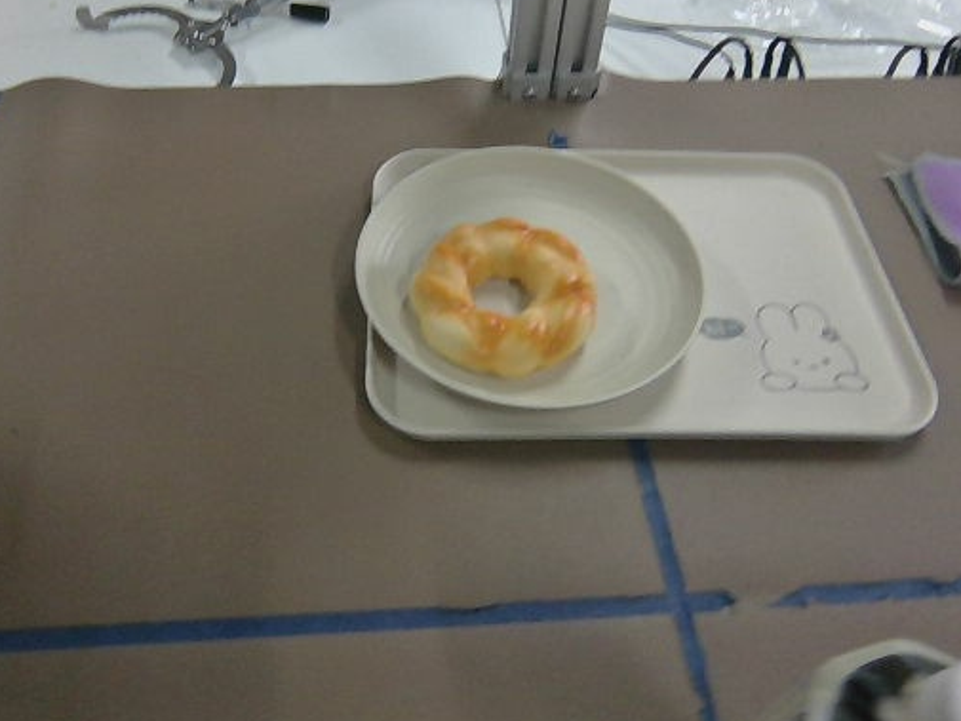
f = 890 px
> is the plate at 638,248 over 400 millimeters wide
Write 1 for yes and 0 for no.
0
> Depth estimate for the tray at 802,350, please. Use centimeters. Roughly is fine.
50
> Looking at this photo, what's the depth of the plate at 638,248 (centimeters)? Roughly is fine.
54
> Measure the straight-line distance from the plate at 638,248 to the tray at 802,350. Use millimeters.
111
